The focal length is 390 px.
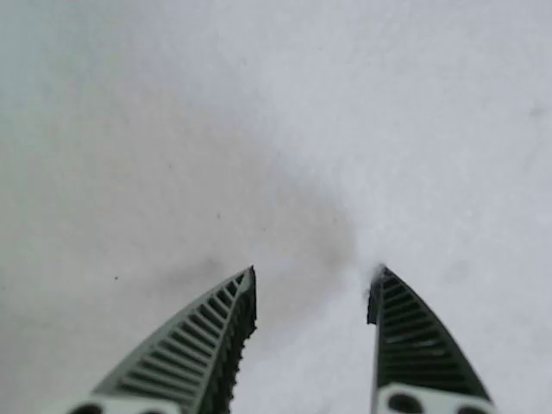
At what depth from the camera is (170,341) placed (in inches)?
3.58

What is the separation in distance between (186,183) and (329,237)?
53mm

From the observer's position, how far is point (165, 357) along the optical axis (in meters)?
0.087

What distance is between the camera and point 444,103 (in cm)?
14.1

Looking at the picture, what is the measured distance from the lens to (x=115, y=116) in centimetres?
13.0

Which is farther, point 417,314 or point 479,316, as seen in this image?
point 479,316

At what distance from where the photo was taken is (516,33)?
0.471ft

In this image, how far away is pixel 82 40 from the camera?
129mm

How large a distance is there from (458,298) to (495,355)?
0.086ft

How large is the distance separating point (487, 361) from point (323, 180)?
91 millimetres

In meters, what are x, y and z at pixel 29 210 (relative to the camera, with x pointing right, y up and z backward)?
(-0.081, -0.001, -0.129)

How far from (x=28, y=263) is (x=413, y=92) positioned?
0.144m

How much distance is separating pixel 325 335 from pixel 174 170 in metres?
0.079

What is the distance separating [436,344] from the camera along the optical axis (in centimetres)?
9.2

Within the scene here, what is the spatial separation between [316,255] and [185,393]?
7.1 centimetres

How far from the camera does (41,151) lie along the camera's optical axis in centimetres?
12.8

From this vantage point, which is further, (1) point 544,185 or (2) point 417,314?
(1) point 544,185

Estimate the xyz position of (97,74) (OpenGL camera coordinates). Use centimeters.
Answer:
(-5.9, 4.4, -12.9)

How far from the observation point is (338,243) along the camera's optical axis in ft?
0.455

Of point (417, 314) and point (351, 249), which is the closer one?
point (417, 314)

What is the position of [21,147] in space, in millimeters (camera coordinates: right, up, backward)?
(-83, 20, -128)
